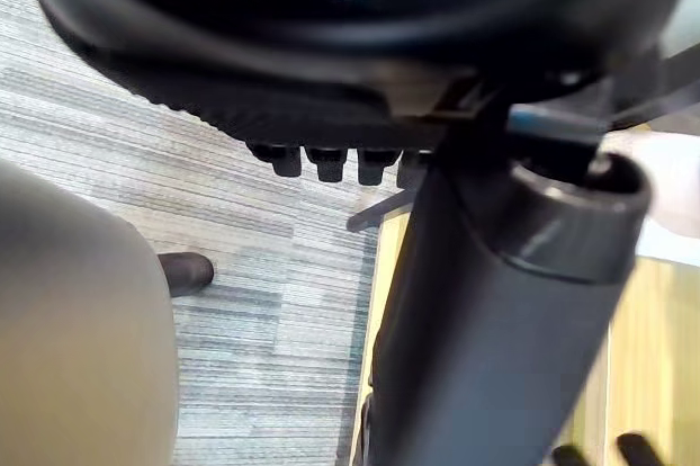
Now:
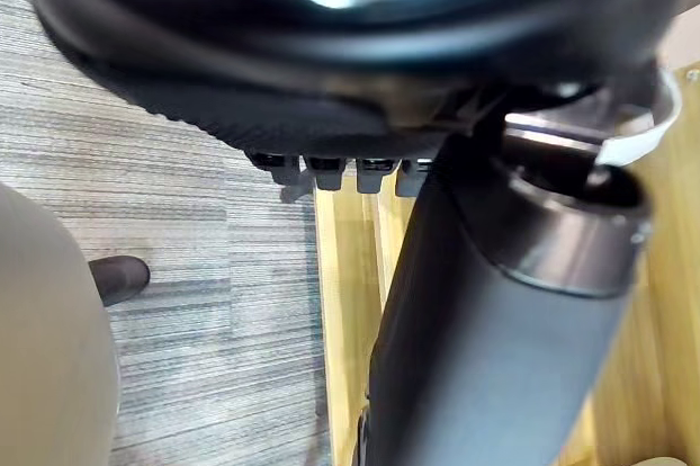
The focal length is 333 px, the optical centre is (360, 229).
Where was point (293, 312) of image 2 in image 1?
[334, 341]
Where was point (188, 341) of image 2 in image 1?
[231, 347]
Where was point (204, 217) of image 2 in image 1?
[273, 232]
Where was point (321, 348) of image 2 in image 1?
[355, 385]
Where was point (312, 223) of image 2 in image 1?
[371, 256]
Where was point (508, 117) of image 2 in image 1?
moved
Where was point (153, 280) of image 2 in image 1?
[214, 282]
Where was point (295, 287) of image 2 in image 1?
[341, 316]
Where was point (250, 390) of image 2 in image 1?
[277, 411]
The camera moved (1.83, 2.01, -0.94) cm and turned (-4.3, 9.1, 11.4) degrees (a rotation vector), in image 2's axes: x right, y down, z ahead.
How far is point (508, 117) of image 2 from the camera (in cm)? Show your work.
Match in image 1: it moved, so can't triangulate
Depth ≈ 4.4 cm
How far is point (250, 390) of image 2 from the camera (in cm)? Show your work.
Match in image 1: (277, 411)
Lens distortion: small
With the camera's turn undone = (277, 411) rotated by (4.3, -9.1, -11.4) degrees = (259, 405)
Parallax in y = 405 - 390 = 15 px
Pixels from centre = 405 - 229 = 176 px
Depth = (focal length * move down - pixels from centre * move ahead) / parallax = (333 * 2.01 - 176 * (-0.94)) / 15 = (669.33 - (-165.44)) / 15 = 834.77 / 15 = 55.7 cm
